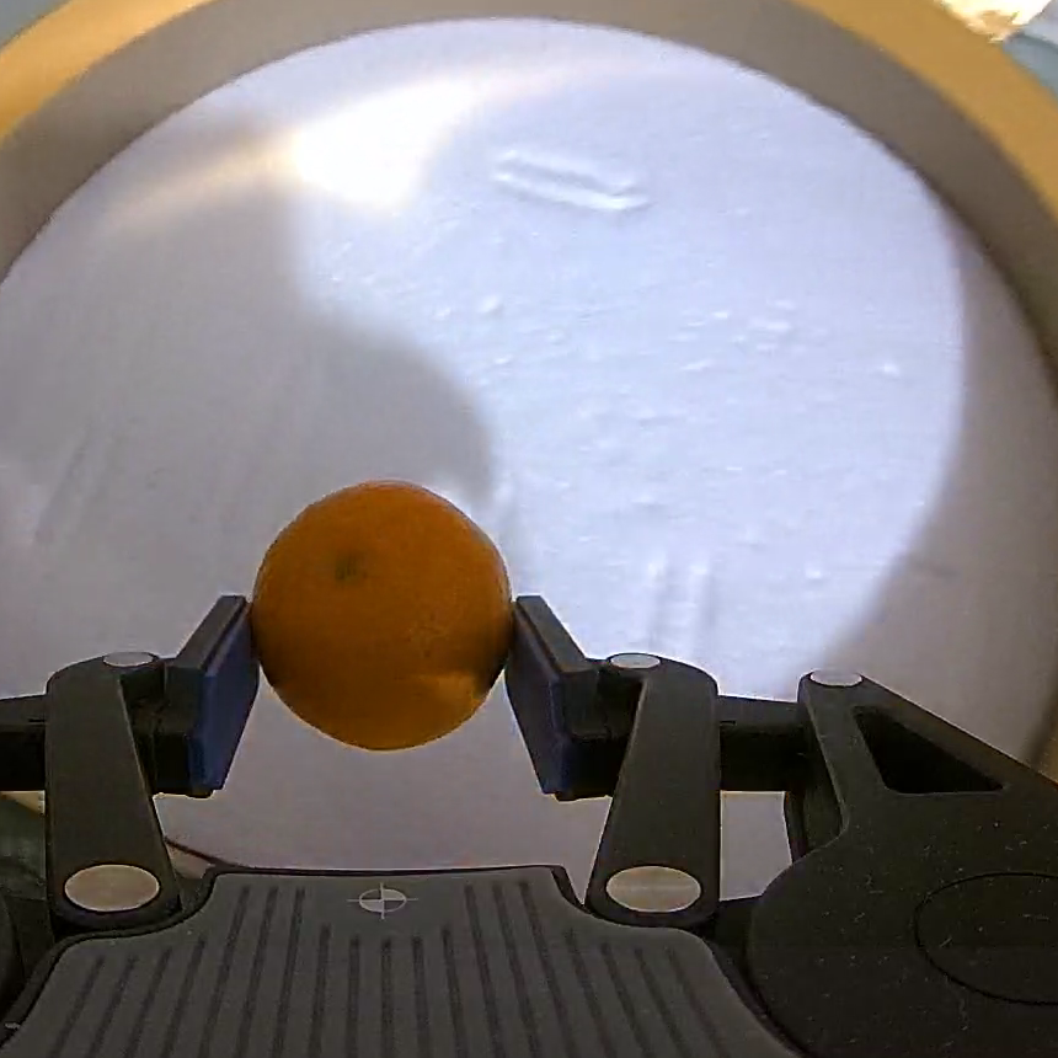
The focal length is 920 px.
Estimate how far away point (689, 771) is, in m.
0.073
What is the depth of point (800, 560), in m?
0.219
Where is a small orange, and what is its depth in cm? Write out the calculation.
Location: (383, 596)
Opposite edges: (318, 730), (444, 500)
Apparent span = √((444 − 318)² + (730 − 500)²) = 262 px
Physical span ≈ 3.9 cm
Distance from the camera = focal length × physical span / apparent span = 920 × 3.9 / 262 = 13.7 cm
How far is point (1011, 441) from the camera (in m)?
0.227
